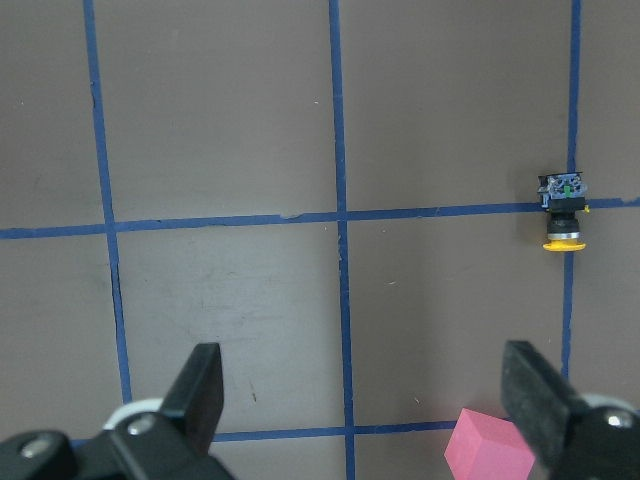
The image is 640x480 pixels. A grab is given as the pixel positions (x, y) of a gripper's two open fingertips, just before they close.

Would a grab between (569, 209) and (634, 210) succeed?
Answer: No

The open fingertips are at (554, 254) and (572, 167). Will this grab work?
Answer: Yes

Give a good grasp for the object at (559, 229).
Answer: [[529, 213], [590, 207]]

